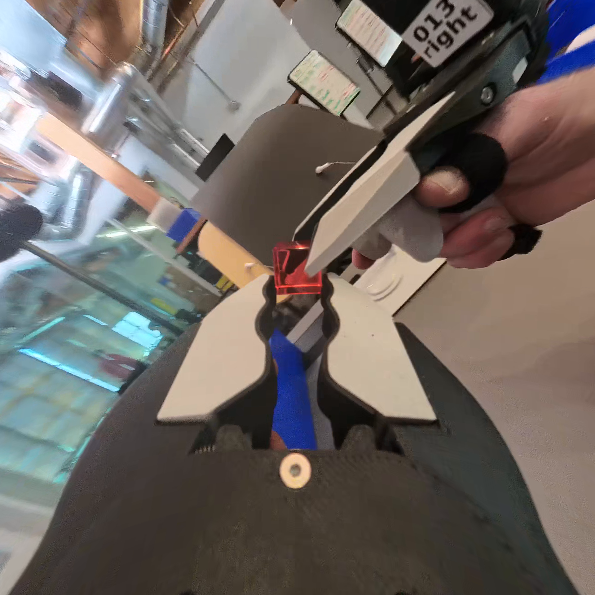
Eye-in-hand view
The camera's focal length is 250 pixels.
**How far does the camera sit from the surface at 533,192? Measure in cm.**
Approximately 14.4 centimeters.

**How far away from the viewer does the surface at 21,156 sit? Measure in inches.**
It's about 87.9 inches away.

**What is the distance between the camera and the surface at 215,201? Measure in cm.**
Estimated at 50.7 centimeters.

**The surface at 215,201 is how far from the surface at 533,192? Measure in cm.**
Around 49.1 centimeters, point to point.

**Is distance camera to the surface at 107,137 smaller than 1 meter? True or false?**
false

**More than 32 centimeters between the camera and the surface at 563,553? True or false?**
false

